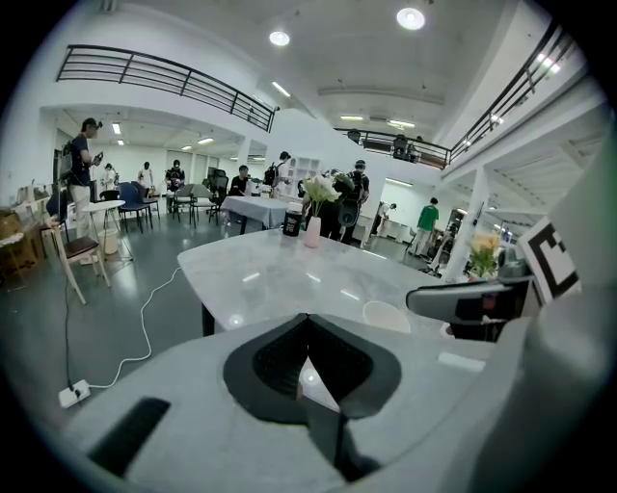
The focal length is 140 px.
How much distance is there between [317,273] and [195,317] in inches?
42.32

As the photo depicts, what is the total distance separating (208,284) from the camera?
0.897ft

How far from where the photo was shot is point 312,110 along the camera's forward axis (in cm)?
518.1

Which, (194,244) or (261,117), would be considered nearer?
(194,244)

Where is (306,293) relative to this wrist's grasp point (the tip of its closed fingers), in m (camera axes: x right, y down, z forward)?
(-0.014, 0.064, 0.220)

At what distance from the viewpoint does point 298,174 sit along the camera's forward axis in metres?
3.903

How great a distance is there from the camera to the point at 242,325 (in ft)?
0.688

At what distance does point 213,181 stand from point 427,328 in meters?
3.987

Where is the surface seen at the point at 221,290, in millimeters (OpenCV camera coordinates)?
(-181, 99, 269)

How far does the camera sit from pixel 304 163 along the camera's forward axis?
377.5 cm

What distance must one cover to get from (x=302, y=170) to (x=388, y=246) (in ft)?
10.848

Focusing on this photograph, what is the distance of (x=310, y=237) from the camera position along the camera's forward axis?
1.973 feet

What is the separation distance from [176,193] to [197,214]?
67.8 cm

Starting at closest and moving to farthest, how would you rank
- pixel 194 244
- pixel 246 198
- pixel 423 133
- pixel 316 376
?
pixel 316 376
pixel 246 198
pixel 194 244
pixel 423 133

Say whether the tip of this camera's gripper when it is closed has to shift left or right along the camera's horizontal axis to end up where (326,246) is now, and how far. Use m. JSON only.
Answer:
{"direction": "right", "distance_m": 0.073}

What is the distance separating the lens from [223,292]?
26.6 centimetres

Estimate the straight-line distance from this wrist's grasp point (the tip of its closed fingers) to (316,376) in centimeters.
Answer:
13.7

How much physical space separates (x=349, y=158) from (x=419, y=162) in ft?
9.099

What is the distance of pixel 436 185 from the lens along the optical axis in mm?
3650

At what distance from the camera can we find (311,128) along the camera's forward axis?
3.529 metres

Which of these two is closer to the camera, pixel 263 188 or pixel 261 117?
pixel 263 188

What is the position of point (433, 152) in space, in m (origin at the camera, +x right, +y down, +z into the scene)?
(4.166, -3.026, 3.522)

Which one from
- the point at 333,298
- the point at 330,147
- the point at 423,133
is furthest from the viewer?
the point at 423,133

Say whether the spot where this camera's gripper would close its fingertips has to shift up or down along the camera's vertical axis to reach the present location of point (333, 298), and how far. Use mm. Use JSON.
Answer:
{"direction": "down", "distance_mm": 78}

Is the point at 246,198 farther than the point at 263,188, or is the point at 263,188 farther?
the point at 263,188

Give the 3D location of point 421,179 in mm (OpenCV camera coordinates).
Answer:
(3649, -2048, 3807)

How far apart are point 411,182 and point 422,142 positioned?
4.839 feet
